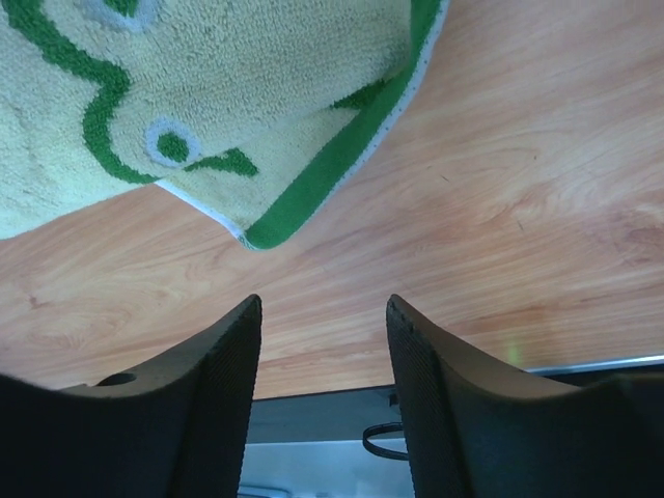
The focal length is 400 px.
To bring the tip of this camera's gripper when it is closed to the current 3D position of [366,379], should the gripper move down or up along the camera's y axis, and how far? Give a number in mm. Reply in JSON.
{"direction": "down", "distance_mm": 82}

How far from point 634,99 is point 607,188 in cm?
3.6

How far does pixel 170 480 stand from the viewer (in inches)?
2.60

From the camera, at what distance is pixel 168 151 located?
0.13 metres

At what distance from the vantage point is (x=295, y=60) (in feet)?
0.37

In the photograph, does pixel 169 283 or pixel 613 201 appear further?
pixel 169 283

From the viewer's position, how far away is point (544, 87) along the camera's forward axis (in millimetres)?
118

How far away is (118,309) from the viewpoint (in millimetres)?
272

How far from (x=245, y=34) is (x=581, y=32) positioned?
0.09 m

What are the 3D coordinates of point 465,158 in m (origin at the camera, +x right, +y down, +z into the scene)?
(0.049, -0.031, 0.141)

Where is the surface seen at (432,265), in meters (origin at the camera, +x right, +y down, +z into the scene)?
(0.050, 0.008, 0.191)

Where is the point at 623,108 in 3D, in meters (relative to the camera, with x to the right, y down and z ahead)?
(0.089, -0.042, 0.120)

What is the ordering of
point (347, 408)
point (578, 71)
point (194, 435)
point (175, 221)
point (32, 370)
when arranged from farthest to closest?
point (32, 370) > point (347, 408) > point (175, 221) > point (578, 71) > point (194, 435)

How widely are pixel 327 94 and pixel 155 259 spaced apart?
146 millimetres

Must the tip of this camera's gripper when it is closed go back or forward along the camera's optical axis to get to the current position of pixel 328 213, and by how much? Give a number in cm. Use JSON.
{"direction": "forward", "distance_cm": 2.3}

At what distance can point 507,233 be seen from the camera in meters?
0.17

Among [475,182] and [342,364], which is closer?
[475,182]

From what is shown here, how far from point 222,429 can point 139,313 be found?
0.700ft

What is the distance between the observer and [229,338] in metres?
0.10

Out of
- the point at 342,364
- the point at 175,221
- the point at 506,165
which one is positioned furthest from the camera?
the point at 342,364

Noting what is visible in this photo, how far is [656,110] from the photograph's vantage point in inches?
4.68

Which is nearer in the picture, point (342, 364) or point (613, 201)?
point (613, 201)

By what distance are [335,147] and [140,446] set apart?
107 mm

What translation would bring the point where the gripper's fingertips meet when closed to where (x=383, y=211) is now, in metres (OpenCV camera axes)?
(0.024, -0.035, 0.018)

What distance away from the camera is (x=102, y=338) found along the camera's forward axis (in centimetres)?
31.7

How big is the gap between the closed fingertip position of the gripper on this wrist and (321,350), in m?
0.14

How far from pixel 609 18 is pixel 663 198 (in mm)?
76
